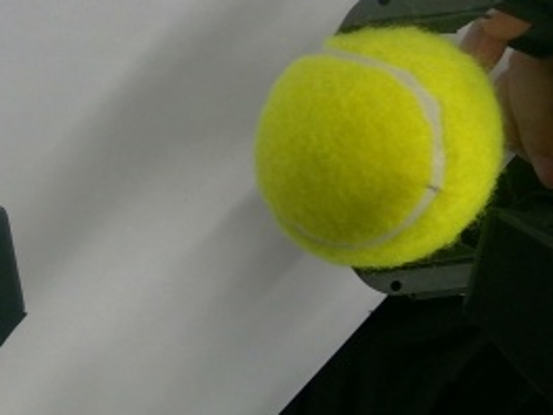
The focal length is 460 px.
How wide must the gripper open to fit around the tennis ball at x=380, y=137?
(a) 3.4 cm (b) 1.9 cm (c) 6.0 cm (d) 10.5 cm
c
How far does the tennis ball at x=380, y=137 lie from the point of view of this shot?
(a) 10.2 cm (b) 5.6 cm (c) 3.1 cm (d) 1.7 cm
a
